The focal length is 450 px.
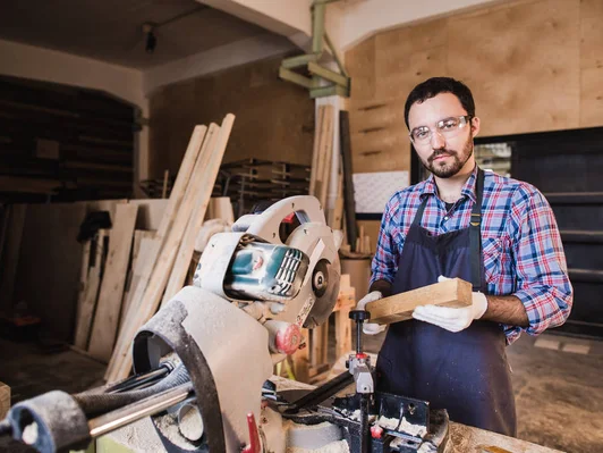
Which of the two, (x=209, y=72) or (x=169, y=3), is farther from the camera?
(x=209, y=72)

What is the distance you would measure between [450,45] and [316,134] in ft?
5.78

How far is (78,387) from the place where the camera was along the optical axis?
3289 millimetres

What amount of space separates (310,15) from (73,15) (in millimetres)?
3062

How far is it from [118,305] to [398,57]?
13.2ft

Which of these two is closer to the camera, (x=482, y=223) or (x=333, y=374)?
(x=482, y=223)

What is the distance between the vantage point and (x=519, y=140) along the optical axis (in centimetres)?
459

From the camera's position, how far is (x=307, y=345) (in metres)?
3.42

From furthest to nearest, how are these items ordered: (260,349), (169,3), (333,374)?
(169,3) → (333,374) → (260,349)

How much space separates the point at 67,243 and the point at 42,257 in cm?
55

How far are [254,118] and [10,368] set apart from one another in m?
4.37

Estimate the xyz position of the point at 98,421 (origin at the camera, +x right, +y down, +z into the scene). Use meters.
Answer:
(-0.26, 0.25, 0.59)

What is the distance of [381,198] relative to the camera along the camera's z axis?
533 centimetres

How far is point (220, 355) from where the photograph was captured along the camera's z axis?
74cm

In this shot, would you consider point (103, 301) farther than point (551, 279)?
Yes

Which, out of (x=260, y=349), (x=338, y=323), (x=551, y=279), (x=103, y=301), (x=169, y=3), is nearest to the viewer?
(x=260, y=349)

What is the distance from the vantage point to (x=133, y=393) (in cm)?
68

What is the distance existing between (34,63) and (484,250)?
7.43m

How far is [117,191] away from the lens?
802 centimetres

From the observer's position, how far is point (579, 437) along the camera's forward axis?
256 cm

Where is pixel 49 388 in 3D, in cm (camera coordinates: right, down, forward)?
(-180, 116, 325)

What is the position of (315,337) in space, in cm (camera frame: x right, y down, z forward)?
(11, 85, 345)

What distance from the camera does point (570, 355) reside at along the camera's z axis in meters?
3.95
